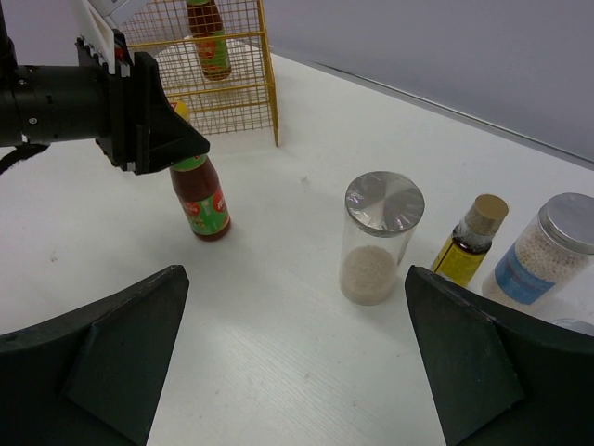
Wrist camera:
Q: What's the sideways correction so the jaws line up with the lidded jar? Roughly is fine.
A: Right: 0.07 metres.
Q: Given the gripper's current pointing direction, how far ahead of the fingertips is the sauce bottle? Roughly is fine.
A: 0.21 metres.
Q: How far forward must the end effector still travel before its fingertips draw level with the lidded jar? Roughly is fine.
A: 0.11 metres.
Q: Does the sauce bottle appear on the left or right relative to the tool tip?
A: Left.
